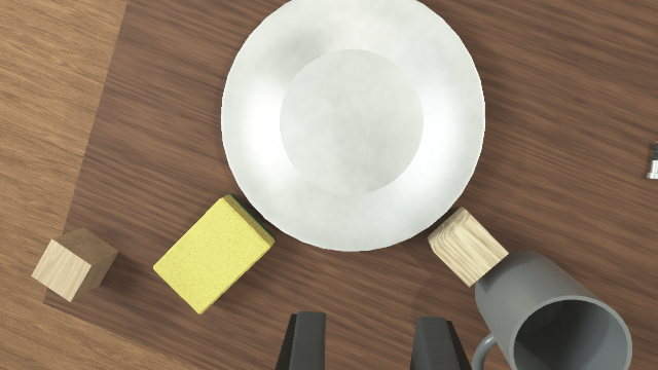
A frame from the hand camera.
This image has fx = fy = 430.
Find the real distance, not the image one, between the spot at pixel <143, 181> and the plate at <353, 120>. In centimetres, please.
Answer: about 21.3 cm
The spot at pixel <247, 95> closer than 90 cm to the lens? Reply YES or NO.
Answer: YES
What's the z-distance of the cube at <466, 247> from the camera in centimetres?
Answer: about 35.9 cm
